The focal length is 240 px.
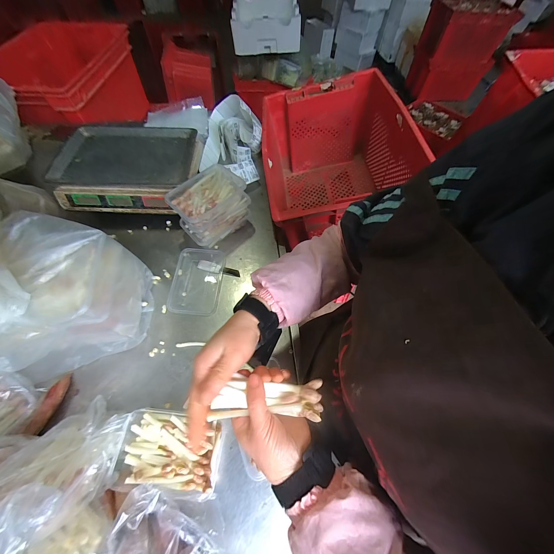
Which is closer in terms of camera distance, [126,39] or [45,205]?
[45,205]

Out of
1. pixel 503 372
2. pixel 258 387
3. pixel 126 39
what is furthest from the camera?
pixel 126 39

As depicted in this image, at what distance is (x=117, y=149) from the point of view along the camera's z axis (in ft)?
2.007

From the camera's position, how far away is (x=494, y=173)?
16.5cm

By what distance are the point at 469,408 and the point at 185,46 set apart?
6.853 ft

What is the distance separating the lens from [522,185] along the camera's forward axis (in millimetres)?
153

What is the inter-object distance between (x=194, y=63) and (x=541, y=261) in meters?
1.844

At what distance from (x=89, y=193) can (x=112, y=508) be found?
622 millimetres

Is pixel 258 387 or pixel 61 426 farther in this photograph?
pixel 61 426

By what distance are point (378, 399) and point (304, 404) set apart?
9.7 cm

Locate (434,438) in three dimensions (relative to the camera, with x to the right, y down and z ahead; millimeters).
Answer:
(107, 110, 161)

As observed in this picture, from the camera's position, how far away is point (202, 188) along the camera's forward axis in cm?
54.0

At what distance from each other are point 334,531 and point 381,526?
42 millimetres

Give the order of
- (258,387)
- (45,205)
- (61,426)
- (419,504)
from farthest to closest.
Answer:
(45,205), (61,426), (258,387), (419,504)

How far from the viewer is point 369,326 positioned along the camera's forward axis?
0.214 metres

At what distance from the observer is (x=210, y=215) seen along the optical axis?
1.740 feet

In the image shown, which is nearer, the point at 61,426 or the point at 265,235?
the point at 61,426

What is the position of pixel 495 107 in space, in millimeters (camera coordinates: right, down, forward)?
(947, -734, 1027)

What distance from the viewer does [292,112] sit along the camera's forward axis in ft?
2.845

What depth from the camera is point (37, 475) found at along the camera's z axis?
0.992 ft

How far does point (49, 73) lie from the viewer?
96.0 cm

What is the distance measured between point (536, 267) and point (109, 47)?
144.0cm

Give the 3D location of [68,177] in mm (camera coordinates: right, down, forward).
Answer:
(-493, -236, 559)
